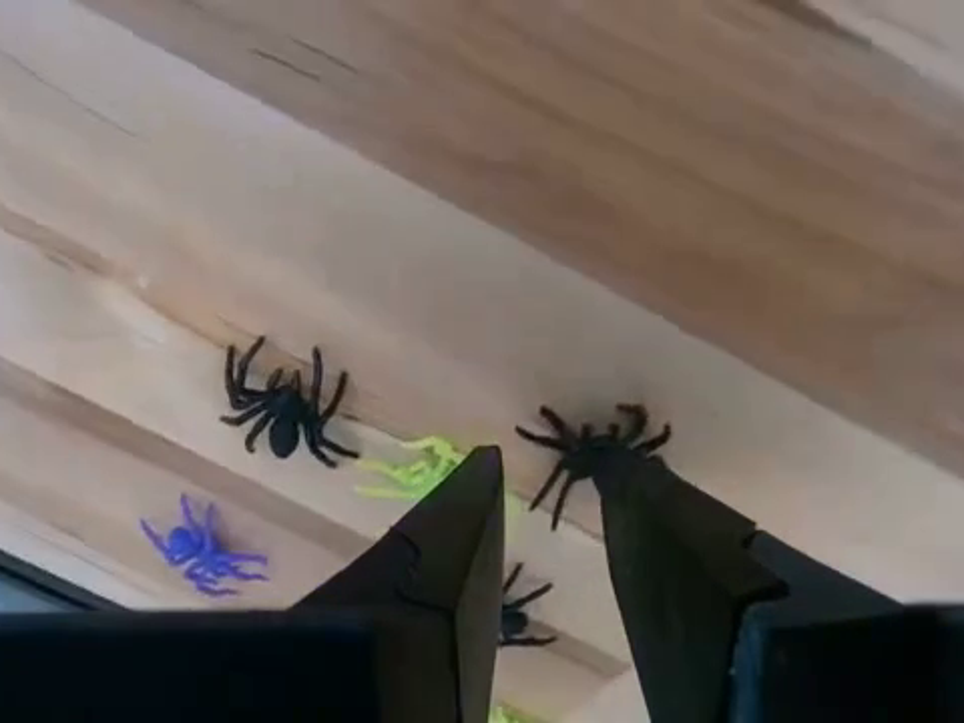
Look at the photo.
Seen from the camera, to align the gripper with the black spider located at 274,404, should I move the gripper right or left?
Left.
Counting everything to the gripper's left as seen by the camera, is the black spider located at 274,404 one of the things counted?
Yes.
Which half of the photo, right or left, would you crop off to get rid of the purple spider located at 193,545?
Left.
